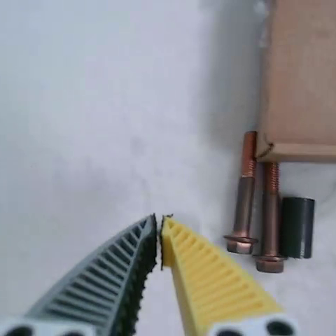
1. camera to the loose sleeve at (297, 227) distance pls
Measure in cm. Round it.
18 centimeters.
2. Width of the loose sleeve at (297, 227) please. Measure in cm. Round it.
2 centimeters.
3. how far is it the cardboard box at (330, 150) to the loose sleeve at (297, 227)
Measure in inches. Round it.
2 inches.
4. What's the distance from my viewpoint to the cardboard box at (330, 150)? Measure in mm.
156 millimeters.
